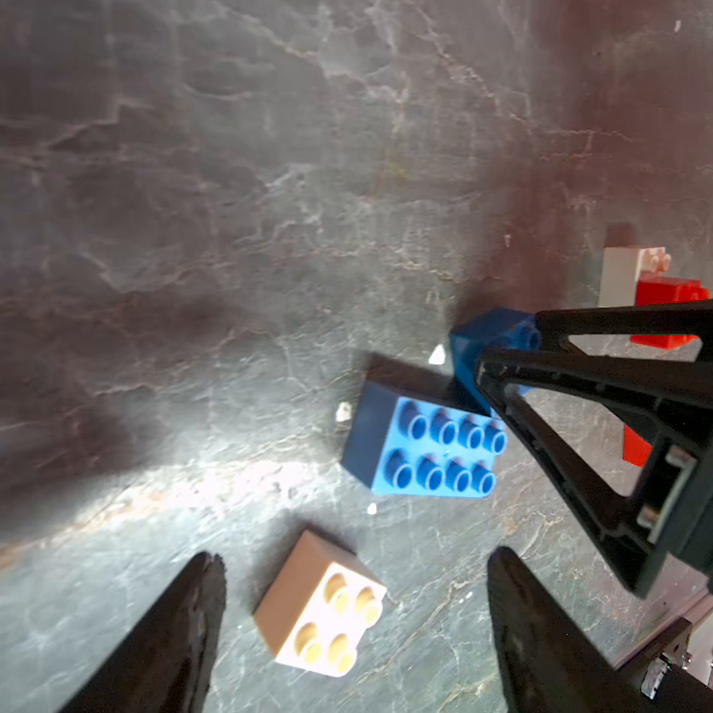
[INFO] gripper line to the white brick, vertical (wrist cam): Down 49 mm
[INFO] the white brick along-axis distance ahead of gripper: 24 mm
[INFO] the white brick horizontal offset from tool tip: Left 10 mm
